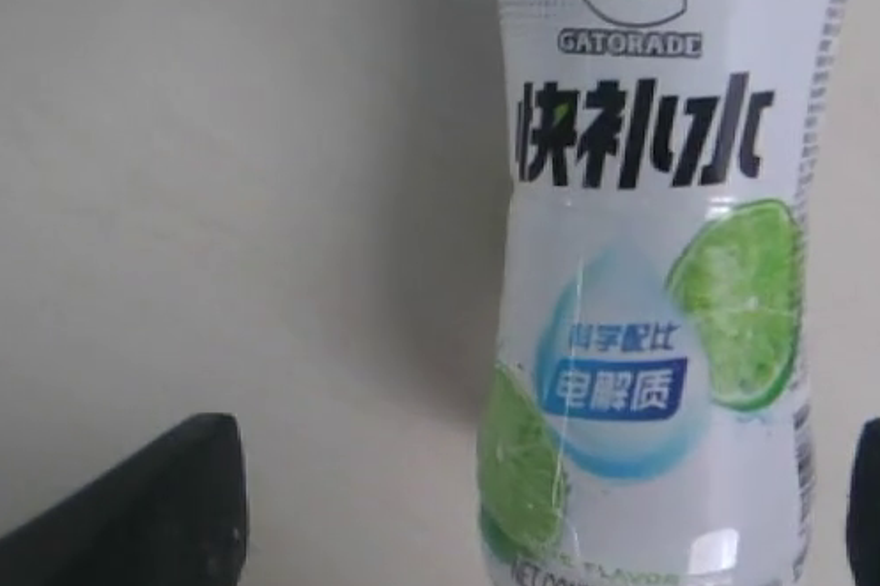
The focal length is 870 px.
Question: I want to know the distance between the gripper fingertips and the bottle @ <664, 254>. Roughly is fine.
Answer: About 4 cm.

